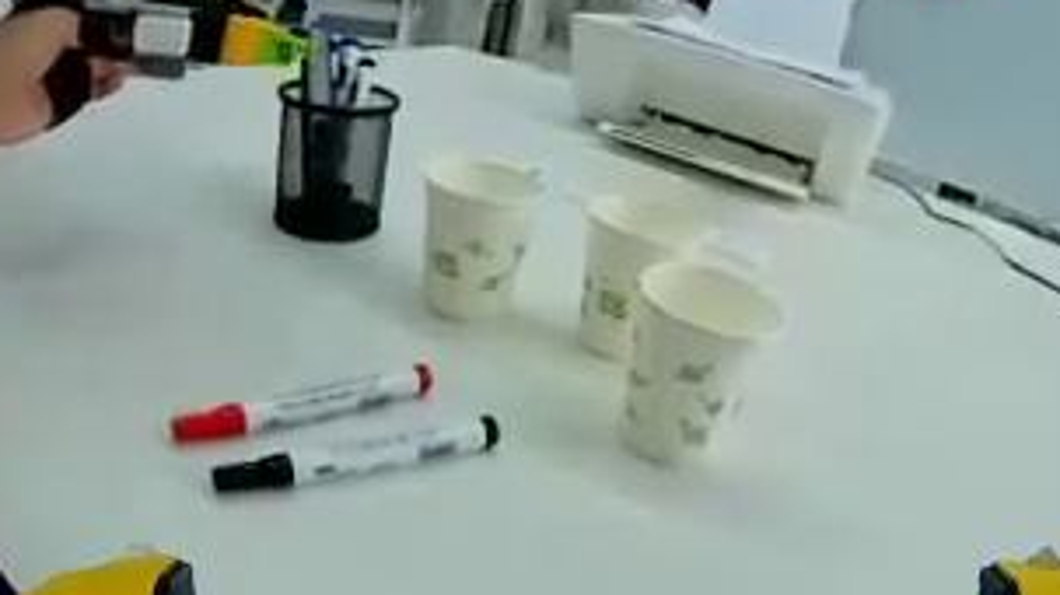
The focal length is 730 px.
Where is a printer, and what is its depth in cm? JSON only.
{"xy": [676, 92], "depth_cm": 95.4}
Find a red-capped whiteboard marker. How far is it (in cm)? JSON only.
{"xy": [306, 407], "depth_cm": 31.9}
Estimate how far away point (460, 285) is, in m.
0.430
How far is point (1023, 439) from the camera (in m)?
0.439
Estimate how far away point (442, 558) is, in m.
0.264
